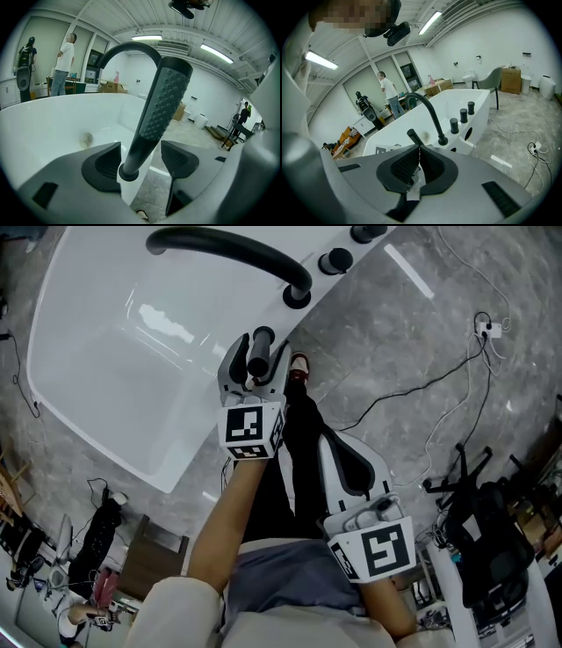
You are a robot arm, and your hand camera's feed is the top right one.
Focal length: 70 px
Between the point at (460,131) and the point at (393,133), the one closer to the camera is the point at (460,131).
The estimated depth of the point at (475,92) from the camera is 635 millimetres.
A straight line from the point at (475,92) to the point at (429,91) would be 2354 millimetres long.
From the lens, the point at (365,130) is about 2087 millimetres away.
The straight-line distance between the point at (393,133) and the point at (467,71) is 3075 millimetres.
